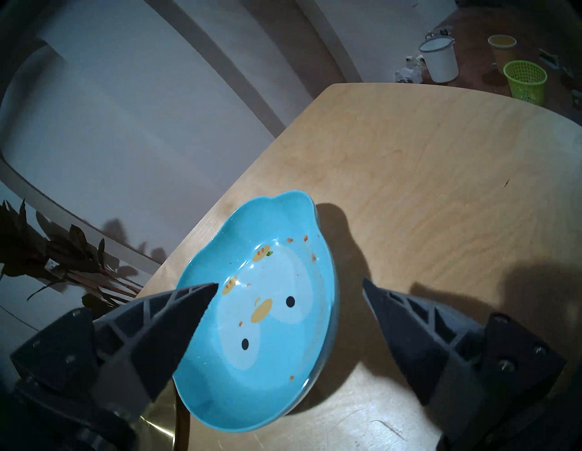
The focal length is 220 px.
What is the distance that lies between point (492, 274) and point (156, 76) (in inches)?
57.85

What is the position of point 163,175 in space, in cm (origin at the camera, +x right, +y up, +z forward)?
(-83.7, 32.9, 142.7)

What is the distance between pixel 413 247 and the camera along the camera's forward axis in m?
0.178

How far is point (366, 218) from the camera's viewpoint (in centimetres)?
22.1

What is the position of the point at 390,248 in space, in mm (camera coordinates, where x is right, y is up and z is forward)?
(90, -21, 190)

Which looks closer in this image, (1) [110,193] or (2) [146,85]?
(2) [146,85]

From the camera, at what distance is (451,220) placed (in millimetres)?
168

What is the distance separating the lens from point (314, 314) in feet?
0.647

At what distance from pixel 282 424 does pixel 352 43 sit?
74.81 inches

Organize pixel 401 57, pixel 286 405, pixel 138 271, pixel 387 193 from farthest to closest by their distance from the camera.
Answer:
pixel 401 57 → pixel 138 271 → pixel 387 193 → pixel 286 405

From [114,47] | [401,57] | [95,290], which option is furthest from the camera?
[401,57]

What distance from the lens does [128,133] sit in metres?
1.224

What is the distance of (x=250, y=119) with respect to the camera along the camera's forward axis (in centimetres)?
134.0

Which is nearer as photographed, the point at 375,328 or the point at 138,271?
the point at 375,328

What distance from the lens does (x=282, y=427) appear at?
6.26 inches

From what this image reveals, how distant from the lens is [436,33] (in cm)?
157.4

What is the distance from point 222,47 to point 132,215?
4.161 feet

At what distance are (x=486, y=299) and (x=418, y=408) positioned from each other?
84 mm

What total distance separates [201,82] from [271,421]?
1.440 m

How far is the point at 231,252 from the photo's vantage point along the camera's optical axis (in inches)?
11.55

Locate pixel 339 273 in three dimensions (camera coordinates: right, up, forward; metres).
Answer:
(0.049, -0.047, 0.208)

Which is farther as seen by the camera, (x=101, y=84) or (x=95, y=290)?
(x=95, y=290)

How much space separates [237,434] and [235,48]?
1.735m
